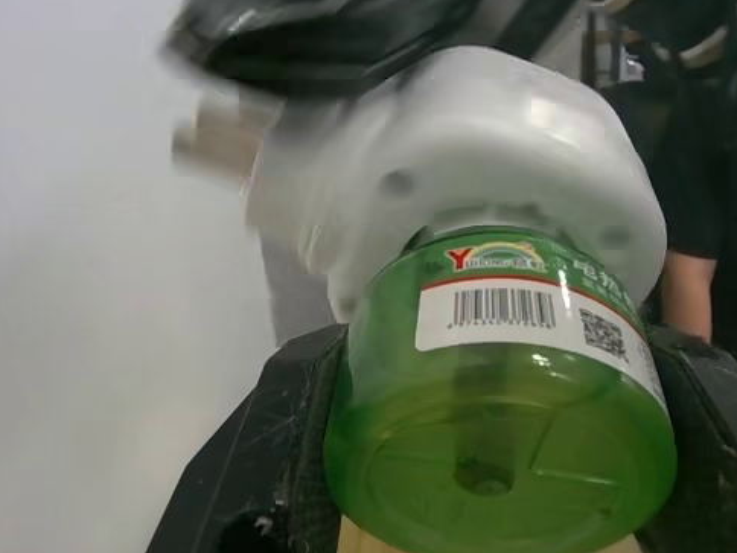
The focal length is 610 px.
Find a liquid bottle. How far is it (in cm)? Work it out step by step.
Location: (503, 421)
Edges: (343, 397), (663, 397)
Apparent size = 663 - 343 = 320 px
Physical size ~ 3.7 cm
Distance from the camera = focal length * physical size / apparent size = 610 * 3.7 / 320 = 7.1 cm
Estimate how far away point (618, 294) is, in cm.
7.9
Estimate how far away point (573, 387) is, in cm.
6.2
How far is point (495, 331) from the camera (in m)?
0.065
